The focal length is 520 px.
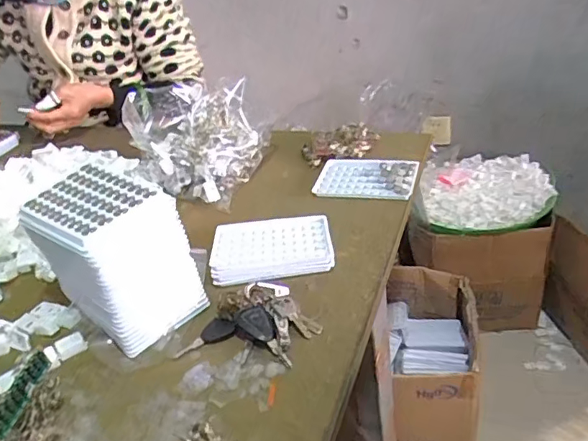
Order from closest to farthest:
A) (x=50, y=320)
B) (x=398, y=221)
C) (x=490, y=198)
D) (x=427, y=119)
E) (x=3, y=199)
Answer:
(x=50, y=320)
(x=398, y=221)
(x=3, y=199)
(x=490, y=198)
(x=427, y=119)

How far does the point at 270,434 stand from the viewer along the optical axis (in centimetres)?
39.5

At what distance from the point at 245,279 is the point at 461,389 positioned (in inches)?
21.60

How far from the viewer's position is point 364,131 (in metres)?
0.770

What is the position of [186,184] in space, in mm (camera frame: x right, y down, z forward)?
(-152, -50, 742)

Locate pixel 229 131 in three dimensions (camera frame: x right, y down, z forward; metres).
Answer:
(-0.091, -0.126, 0.741)

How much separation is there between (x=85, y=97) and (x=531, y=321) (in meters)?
1.166

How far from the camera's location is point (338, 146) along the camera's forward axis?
77.5 centimetres

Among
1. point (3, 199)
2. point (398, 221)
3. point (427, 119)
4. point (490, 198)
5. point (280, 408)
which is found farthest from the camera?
point (427, 119)

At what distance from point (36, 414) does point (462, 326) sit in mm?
864

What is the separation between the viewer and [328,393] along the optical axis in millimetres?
422

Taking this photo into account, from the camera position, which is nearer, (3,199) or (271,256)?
(271,256)

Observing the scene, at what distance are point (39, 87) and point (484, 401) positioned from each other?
47.76 inches

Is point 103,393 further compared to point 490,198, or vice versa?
point 490,198

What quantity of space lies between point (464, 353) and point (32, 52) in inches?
41.92

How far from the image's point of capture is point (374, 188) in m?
0.680

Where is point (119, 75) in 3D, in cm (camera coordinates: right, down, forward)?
(-37.9, -31.7, 114.1)

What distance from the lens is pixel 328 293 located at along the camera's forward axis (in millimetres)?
529

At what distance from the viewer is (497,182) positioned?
1.308 metres

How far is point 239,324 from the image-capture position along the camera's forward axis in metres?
0.477

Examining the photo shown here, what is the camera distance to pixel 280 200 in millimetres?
698

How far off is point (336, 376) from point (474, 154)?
1.147 metres
